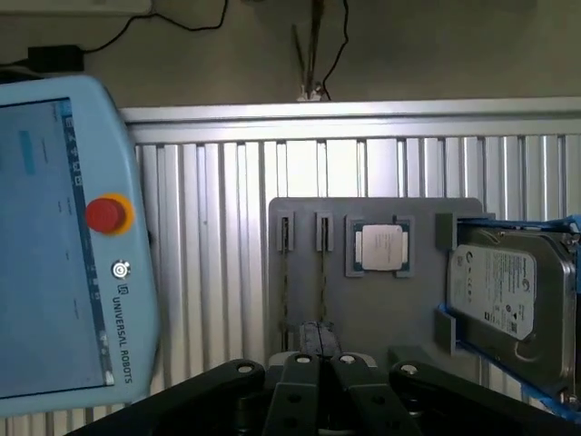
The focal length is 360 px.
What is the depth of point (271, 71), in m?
1.21
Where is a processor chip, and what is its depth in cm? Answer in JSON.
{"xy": [380, 248], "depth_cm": 33.3}
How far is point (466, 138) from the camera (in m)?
0.35
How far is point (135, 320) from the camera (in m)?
0.32
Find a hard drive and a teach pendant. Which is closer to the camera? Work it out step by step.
Hard drive: pixel (508, 301), depth ≈ 24.8 cm
Teach pendant: pixel (64, 246), depth ≈ 32.0 cm
Depths: 24.8 < 32.0
Closer to the camera: hard drive
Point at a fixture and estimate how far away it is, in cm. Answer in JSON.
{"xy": [408, 219], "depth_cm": 33.6}
